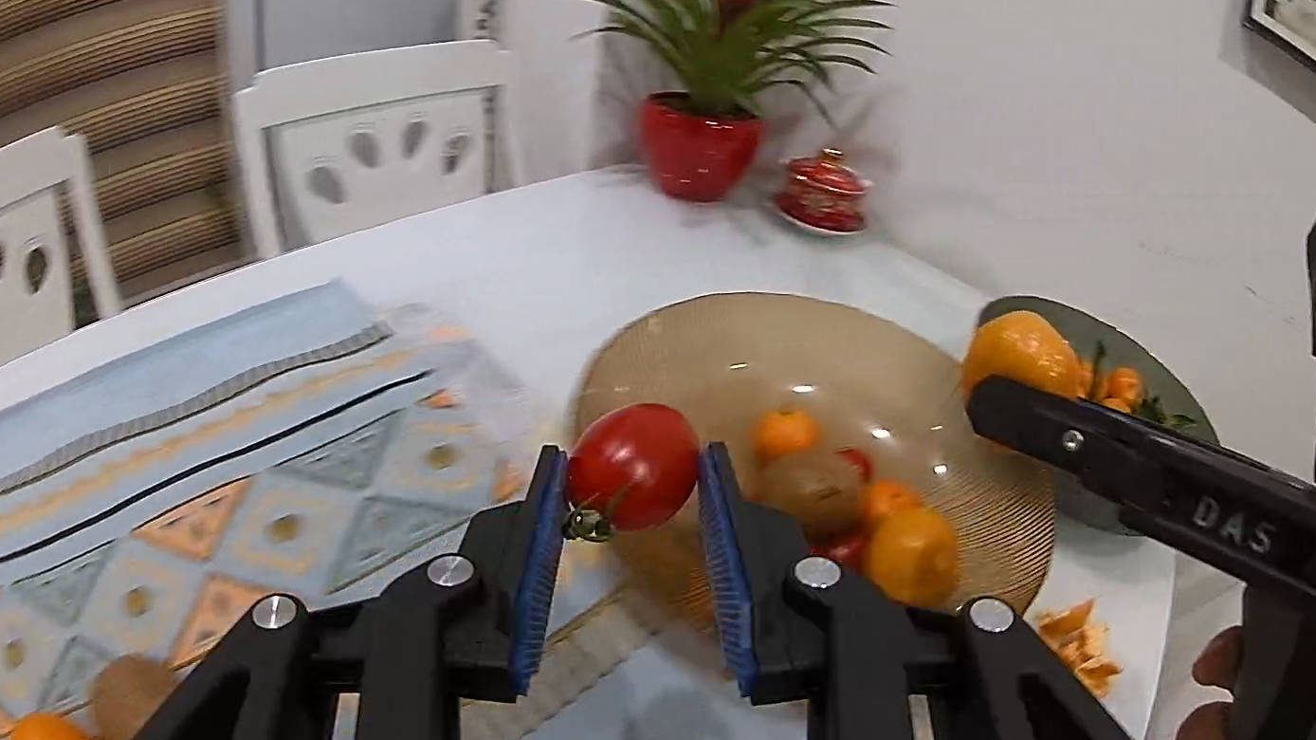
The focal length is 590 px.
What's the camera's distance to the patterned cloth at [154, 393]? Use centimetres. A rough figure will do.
32 cm
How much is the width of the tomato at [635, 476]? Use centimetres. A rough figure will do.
3 cm
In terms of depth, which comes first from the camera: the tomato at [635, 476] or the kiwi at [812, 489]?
the tomato
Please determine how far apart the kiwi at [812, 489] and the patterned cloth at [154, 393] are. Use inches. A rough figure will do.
17 in
